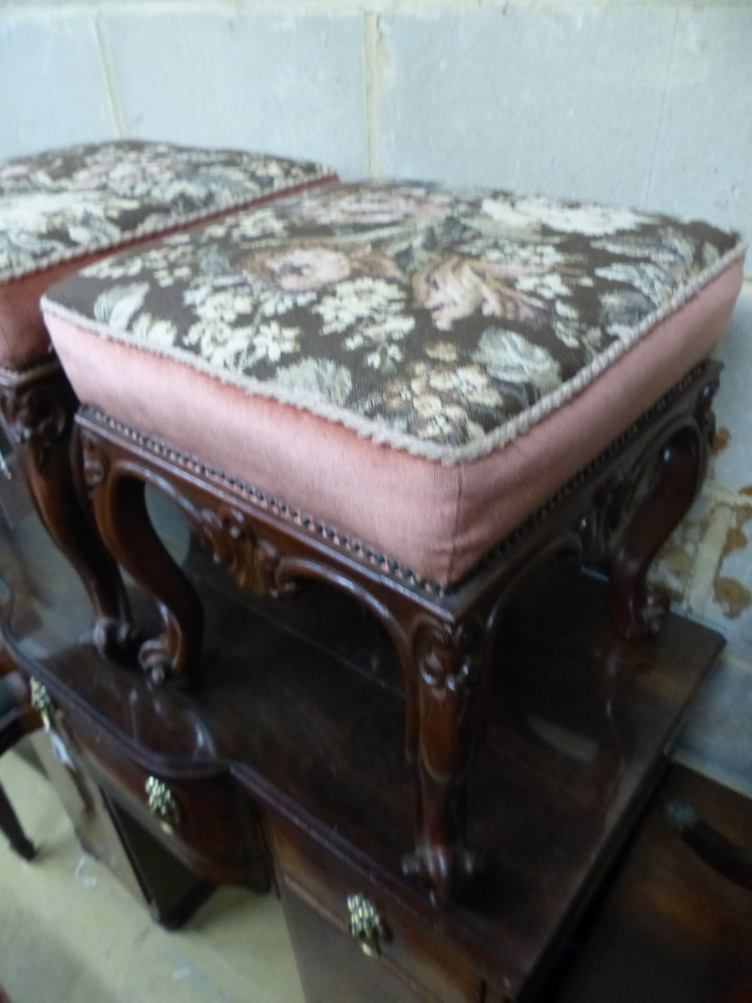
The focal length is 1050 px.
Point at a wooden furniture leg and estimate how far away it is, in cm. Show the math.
Location: (660, 515)
Opposite edges: (620, 633), (716, 374)
Span in pixels = sqrt((716 - 620)**2 + (633 - 374)**2) = 276 px
True span ~ 29.5 cm
Distance = focal length * true span / span in pixels = 1050 * 29.5 / 276 = 112.2 cm
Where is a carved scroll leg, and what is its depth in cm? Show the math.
Location: (444, 764)
Opposite edges: (442, 899), (448, 632)
Span in pixels = sqrt((448 - 442)**2 + (899 - 632)**2) = 267 px
True span ~ 20.8 cm
Distance = focal length * true span / span in pixels = 1050 * 20.8 / 267 = 81.8 cm
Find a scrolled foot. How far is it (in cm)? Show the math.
Location: (443, 869)
Opposite edges: (402, 867), (482, 870)
Span in pixels = sqrt((482 - 402)**2 + (870 - 867)**2) = 80 px
True span ~ 6.9 cm
Distance = focal length * true span / span in pixels = 1050 * 6.9 / 80 = 90.6 cm
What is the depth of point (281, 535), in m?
0.850
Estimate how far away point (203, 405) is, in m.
0.829
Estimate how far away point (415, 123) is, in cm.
126.2
